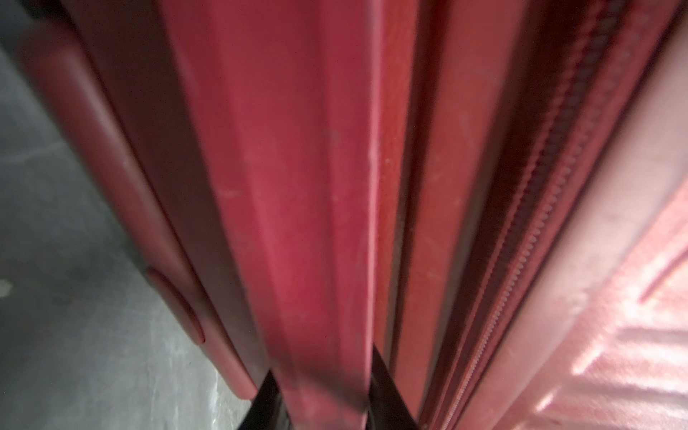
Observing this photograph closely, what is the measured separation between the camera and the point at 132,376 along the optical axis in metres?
0.098

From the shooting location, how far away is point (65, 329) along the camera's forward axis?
0.076 meters

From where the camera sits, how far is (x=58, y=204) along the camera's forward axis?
0.242 ft

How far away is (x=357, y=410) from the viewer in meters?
0.061

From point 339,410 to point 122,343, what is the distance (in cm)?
9.2

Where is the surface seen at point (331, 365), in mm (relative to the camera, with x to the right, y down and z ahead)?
(0, 34, 58)

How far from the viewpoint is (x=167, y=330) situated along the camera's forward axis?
0.373 ft

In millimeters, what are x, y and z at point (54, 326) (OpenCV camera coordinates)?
(-87, 32, 74)

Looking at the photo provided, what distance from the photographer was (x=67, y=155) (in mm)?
75

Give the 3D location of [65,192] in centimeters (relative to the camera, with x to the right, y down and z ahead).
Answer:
(-8.4, -0.7, 7.5)

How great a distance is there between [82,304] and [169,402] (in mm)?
68

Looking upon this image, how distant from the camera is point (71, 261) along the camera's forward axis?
0.077 metres

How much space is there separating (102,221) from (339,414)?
9.9cm

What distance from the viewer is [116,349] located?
92mm

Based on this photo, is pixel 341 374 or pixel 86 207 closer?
pixel 341 374

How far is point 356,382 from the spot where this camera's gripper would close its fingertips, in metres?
0.038

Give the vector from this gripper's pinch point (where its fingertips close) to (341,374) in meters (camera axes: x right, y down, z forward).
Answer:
(0.003, -0.015, -0.035)

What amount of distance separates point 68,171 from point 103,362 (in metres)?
0.065

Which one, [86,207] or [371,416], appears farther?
[86,207]

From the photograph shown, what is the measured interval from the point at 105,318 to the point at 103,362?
15 mm

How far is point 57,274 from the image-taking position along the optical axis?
0.074m
